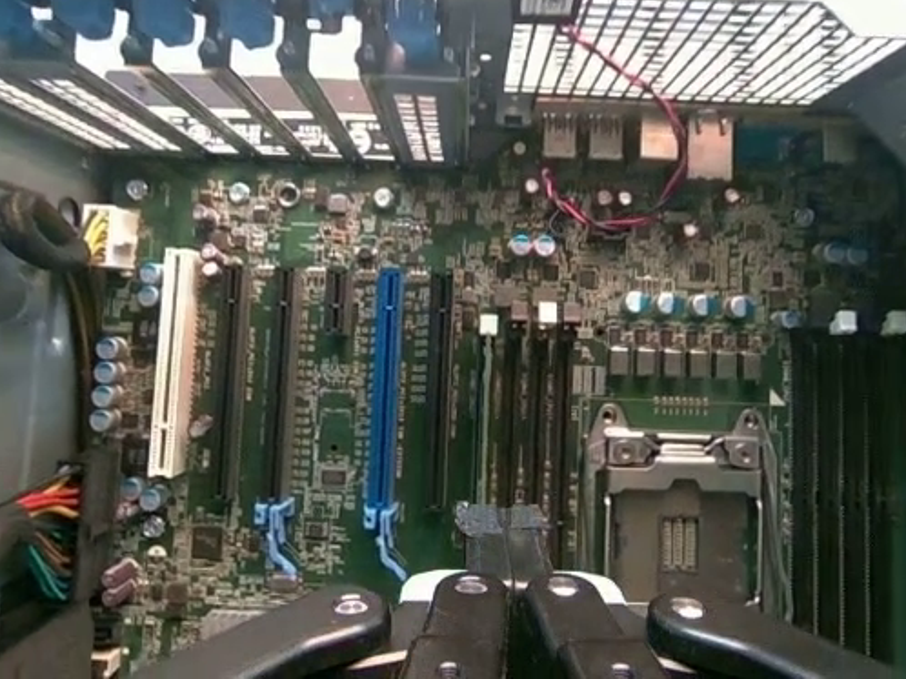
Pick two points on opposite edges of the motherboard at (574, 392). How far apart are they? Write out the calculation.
True size ≈ 31.2 cm
Endpoints: (109, 395), (899, 391)
Size in the image = √((899 − 109)² + (395 − 391)²) = 790 px
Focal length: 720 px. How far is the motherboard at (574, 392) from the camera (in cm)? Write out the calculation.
Distance = focal length × true size / size in the image = 720 × 31.2 / 790 = 28.4 cm
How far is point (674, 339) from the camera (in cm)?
28.6
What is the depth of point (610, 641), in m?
0.082
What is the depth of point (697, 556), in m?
0.275
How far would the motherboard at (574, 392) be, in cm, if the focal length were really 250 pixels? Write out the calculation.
Distance = focal length × true size / size in the image = 250 × 31.2 / 790 = 9.9 cm
